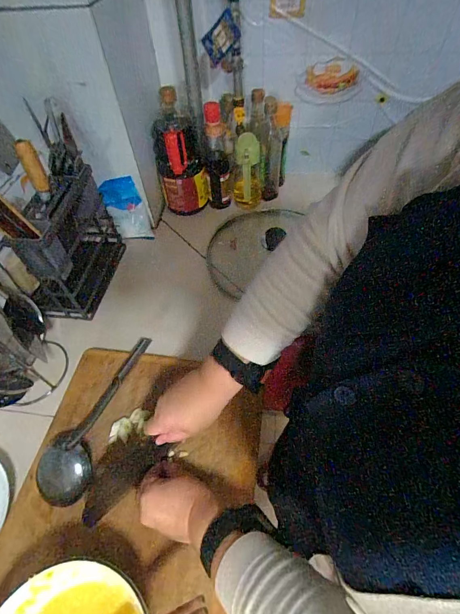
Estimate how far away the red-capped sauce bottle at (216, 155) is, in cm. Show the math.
Endpoints: (211, 101), (222, 208)
Physical span ≈ 27.4 cm
Apparent span = √((222 - 211)² + (208 - 101)²) = 108 px
Focal length ≈ 320 px
Depth = focal length · physical span / apparent span = 320 · 27.4 / 108 = 81.2 cm
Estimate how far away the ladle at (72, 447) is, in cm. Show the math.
Endpoints: (140, 338), (67, 506)
Physical span ≈ 29.7 cm
Apparent span = √((140 - 67)² + (506 - 338)²) = 183 px
Depth = focal length · physical span / apparent span = 320 · 29.7 / 183 = 51.9 cm
